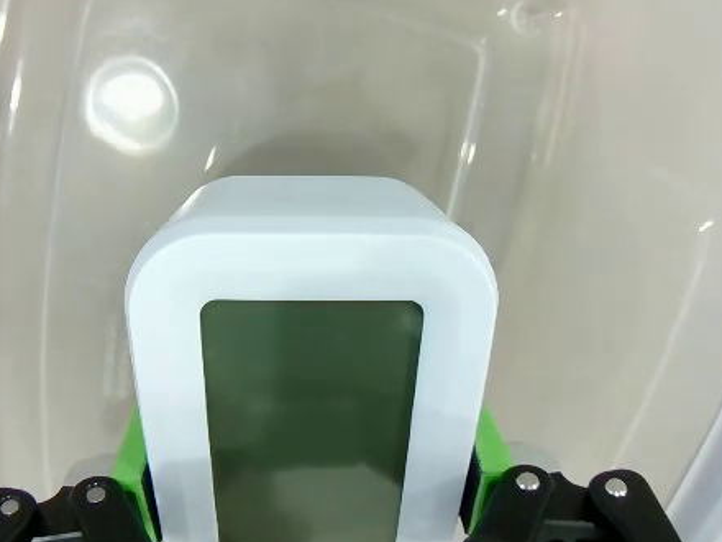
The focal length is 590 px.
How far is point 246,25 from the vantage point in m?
0.15

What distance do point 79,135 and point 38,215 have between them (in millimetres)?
29

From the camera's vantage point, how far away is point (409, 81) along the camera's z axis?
0.16 meters

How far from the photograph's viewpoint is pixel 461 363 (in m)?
0.10

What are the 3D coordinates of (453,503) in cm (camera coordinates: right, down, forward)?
(1.9, 4.7, 11.5)

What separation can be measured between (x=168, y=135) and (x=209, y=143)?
0.01 meters

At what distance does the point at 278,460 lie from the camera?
10.7cm

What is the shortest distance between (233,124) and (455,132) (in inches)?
2.45

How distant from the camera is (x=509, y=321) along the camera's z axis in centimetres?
18.7

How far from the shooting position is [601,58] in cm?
16.1

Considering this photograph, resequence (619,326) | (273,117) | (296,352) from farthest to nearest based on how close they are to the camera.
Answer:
(619,326)
(273,117)
(296,352)

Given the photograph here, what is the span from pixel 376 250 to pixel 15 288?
0.13m

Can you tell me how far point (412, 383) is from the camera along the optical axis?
105 mm

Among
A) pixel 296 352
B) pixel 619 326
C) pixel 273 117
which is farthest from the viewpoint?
pixel 619 326

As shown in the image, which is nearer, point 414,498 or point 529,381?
point 414,498

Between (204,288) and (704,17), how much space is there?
0.17 metres

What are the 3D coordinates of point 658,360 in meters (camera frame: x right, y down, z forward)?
(0.111, 0.034, 0.202)

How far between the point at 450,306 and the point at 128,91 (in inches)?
4.28

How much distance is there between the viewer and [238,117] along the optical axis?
0.516ft

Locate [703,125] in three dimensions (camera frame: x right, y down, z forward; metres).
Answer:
(0.115, -0.046, 0.173)

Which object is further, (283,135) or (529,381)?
(529,381)

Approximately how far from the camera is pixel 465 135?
16.6cm

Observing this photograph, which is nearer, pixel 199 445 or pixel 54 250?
pixel 199 445
